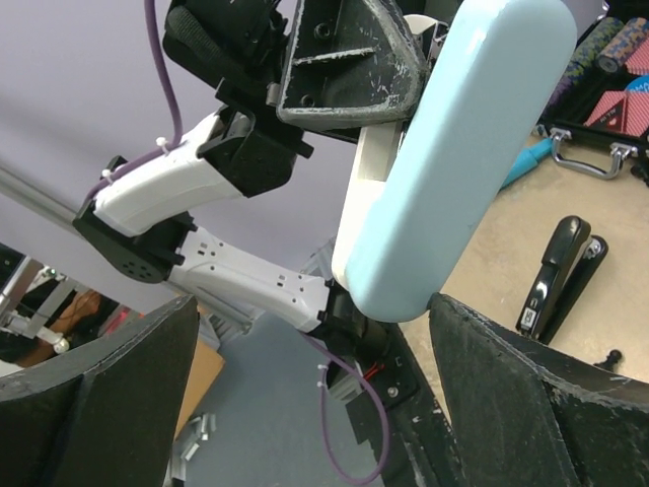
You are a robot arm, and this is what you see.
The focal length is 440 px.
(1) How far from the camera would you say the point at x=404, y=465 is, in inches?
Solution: 21.3 in
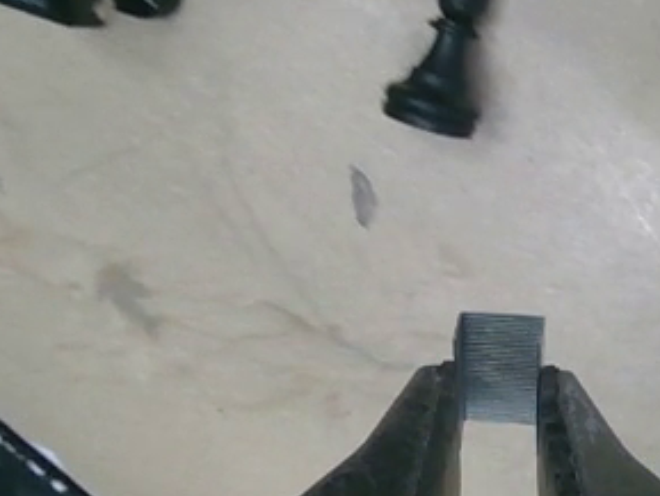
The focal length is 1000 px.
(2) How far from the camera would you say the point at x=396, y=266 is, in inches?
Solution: 9.5 in
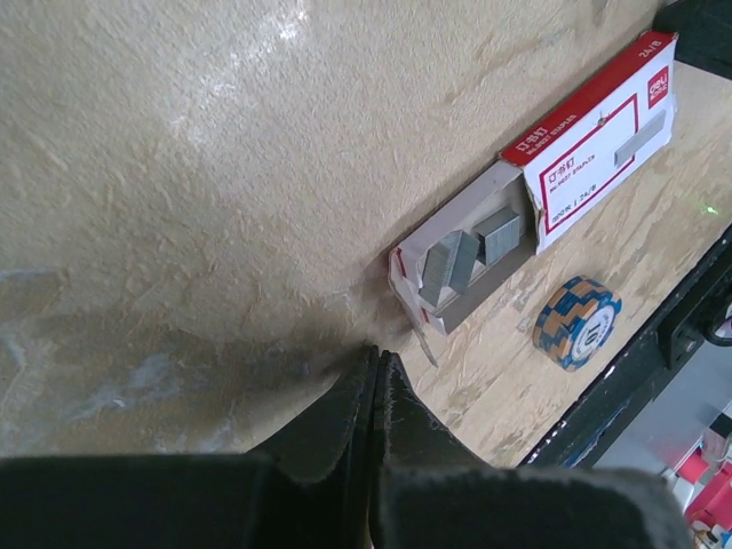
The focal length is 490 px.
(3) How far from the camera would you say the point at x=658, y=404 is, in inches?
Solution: 15.6 in
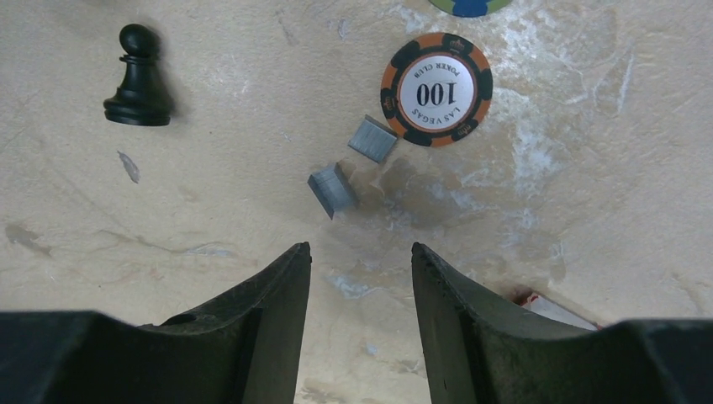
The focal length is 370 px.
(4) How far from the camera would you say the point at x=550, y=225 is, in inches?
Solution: 6.2 in
